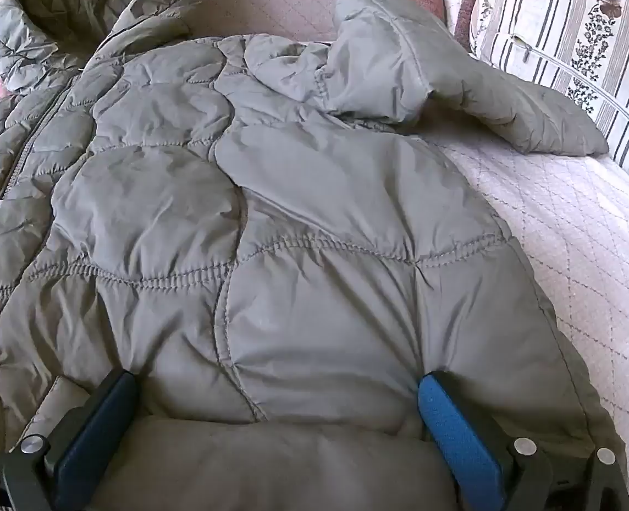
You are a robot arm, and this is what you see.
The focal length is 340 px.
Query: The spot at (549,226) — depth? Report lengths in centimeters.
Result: 19 centimeters.
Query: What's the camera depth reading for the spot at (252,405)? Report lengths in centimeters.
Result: 9 centimeters.
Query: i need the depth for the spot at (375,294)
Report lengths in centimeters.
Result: 11 centimeters.
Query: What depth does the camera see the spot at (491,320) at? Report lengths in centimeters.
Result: 10 centimeters.
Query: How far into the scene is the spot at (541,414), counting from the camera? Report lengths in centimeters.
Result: 8 centimeters.
